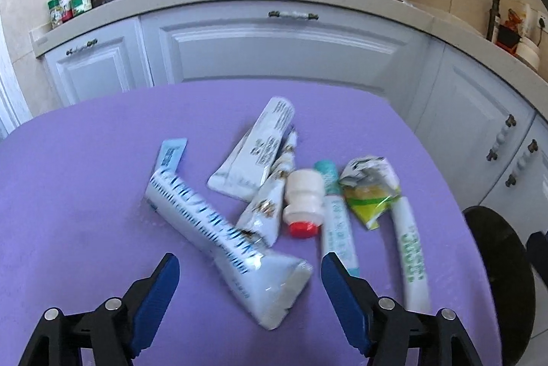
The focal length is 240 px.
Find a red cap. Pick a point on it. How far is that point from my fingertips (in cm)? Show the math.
Where the fingertips would meet: at (251, 258), depth ~ 13.1 cm
Red cap: at (303, 229), depth ~ 13.4 cm
Ahead = object depth - fingertip depth = 13.4 - 13.1 = 0.3 cm
Right of the fingertips ~ 3.1 cm
Down from the fingertips ~ -1.6 cm
Distance = sqrt(ahead**2 + right**2 + down**2) = sqrt(0.3**2 + 3.1**2 + (-1.6)**2) = 3.5 cm
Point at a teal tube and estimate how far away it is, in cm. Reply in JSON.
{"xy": [338, 225], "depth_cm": 13.9}
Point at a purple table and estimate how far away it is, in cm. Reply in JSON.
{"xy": [60, 218], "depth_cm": 15.4}
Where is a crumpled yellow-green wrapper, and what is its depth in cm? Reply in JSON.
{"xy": [372, 191], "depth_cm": 15.1}
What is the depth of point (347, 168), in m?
0.164
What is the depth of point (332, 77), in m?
0.559
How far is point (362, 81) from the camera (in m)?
0.557
